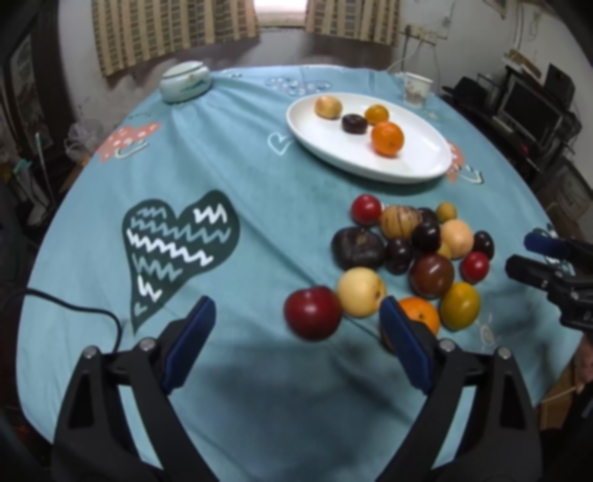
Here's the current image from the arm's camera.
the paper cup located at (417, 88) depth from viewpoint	40 centimeters
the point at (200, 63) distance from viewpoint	42 centimeters
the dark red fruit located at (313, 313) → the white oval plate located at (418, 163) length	27 centimeters
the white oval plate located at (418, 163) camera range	29 centimeters
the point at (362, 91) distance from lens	47 centimeters
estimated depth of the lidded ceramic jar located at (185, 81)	40 centimeters
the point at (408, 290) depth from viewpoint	18 centimeters
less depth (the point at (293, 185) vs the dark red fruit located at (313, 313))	the dark red fruit located at (313, 313)
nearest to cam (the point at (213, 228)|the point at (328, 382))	the point at (328, 382)
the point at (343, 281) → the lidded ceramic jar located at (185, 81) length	54 centimeters
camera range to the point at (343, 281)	16 centimeters
